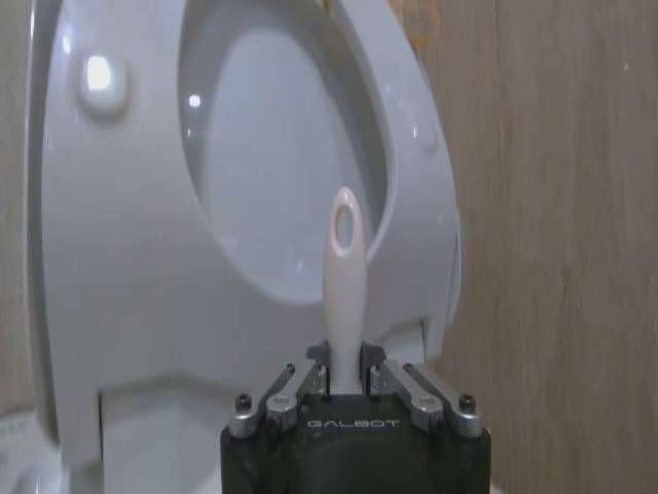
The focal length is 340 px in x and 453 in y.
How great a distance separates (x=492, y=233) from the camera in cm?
61.7

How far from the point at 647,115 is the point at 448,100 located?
0.34 metres

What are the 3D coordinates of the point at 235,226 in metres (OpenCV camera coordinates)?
(-0.086, -0.018, 0.313)

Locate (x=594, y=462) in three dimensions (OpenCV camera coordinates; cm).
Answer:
(38.8, 22.8, 47.3)

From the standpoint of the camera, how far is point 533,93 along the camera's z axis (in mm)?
552

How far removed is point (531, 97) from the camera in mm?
555

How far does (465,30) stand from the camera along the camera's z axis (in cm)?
67.1

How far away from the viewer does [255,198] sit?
332 mm

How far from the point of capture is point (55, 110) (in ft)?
0.62

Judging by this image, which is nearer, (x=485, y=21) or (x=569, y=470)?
(x=569, y=470)

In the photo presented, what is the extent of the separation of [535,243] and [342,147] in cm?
37.9

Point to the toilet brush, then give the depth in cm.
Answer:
[341, 297], 17.1 cm

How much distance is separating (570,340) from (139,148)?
0.59 m

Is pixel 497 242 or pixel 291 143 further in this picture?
pixel 497 242

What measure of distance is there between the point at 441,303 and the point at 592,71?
38.9 centimetres

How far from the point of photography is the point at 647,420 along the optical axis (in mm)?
424

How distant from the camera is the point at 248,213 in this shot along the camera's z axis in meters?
0.32

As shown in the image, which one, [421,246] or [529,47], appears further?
[529,47]
